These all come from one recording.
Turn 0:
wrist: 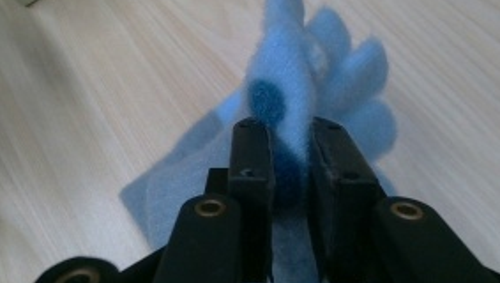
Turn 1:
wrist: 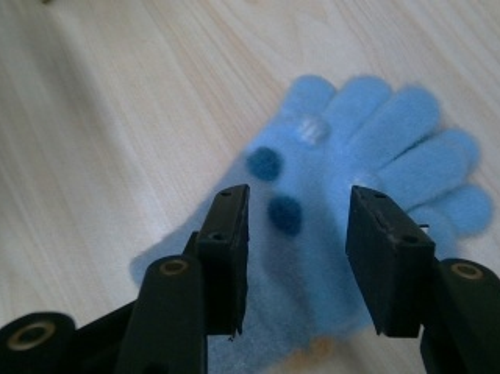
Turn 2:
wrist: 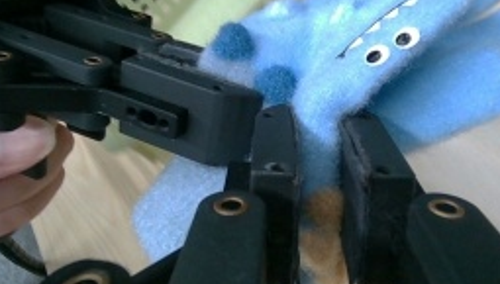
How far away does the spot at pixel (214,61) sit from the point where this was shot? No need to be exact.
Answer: 5 inches
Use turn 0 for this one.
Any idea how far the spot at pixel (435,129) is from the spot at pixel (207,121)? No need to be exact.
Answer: 5 inches
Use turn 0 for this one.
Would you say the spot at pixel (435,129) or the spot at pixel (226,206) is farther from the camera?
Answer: The spot at pixel (435,129)
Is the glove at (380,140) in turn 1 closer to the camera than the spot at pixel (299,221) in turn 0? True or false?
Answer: False
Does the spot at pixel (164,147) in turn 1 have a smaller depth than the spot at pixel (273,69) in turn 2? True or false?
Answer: False
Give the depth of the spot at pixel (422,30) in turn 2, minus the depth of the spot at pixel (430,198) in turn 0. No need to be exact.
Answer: -4 inches
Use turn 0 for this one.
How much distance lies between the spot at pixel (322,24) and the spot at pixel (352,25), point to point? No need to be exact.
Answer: 4 inches
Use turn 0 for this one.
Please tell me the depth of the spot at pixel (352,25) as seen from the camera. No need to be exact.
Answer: 9 inches
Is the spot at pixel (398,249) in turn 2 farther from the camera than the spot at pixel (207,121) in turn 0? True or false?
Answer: False
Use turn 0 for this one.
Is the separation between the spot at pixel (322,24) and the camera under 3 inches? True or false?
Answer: False
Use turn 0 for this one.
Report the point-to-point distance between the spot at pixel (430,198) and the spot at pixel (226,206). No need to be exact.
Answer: 6 inches
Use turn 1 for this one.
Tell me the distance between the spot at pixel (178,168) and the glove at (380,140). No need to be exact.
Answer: 3 inches
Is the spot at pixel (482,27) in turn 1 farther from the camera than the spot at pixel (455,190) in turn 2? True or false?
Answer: False
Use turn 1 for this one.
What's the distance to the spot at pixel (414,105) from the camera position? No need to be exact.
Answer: 5 inches
